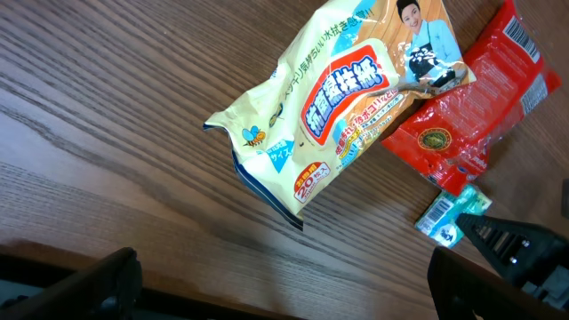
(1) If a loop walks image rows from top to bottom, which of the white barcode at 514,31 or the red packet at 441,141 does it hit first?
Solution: The white barcode
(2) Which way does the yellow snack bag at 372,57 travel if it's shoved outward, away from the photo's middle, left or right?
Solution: Right
